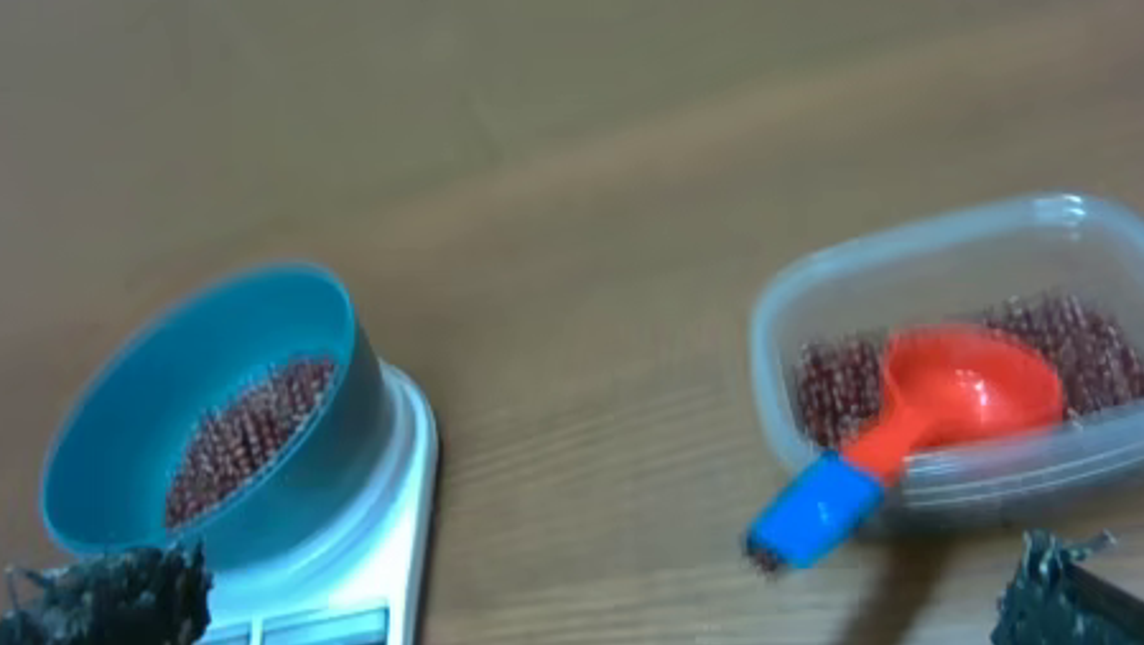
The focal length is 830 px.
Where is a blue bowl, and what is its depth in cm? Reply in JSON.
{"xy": [271, 317], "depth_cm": 46.3}
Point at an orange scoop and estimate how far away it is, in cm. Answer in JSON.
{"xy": [974, 386], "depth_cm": 33.5}
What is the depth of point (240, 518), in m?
0.34
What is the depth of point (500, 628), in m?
0.37
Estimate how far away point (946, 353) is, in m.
0.34
